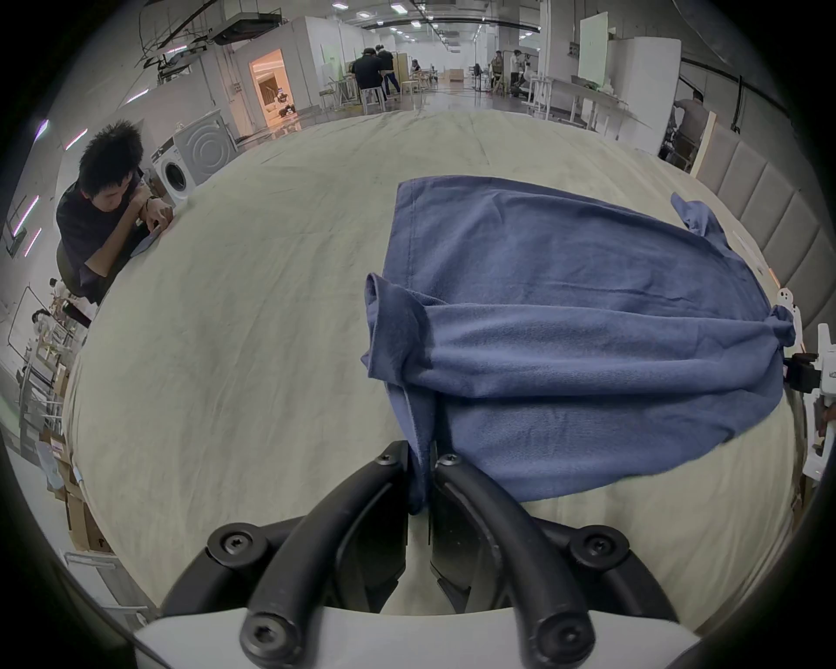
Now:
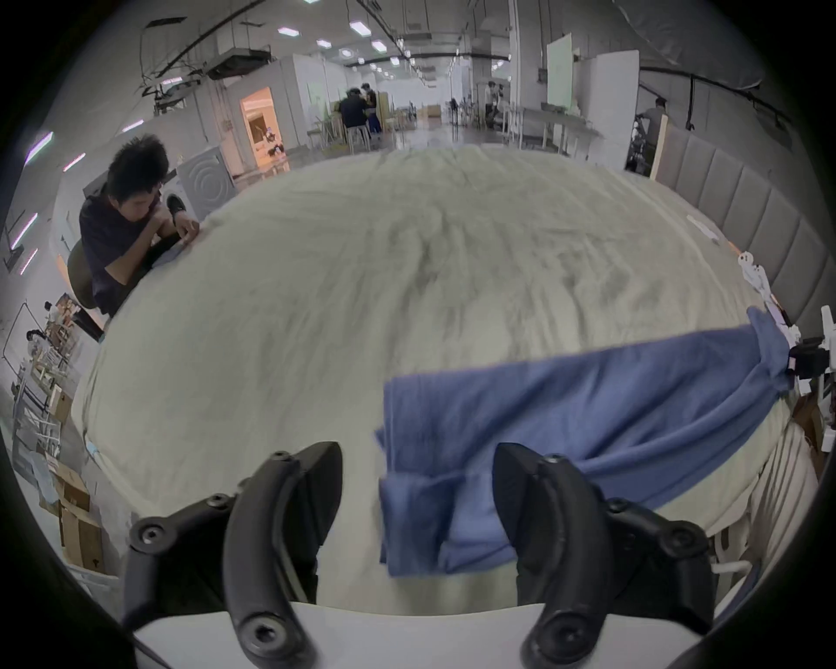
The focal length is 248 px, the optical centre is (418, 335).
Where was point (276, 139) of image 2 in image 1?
[287, 99]
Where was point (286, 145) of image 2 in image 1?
[297, 105]
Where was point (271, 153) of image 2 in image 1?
[282, 113]
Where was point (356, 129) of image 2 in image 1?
[371, 90]
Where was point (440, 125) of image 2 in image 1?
[462, 90]
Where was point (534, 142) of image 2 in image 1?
[561, 115]
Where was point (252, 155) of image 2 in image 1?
[262, 116]
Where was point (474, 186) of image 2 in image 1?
[490, 164]
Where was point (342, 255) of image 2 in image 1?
[280, 281]
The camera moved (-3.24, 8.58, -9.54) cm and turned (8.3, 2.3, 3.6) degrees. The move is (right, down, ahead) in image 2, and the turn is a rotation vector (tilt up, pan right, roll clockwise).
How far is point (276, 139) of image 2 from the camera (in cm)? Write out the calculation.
Same point in image 1: (287, 99)
Lens distortion: too large to triangulate
Depth ~ 448.7 cm
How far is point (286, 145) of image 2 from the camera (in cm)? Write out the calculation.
Same point in image 1: (297, 105)
Lens distortion: too large to triangulate
Depth ~ 467.0 cm
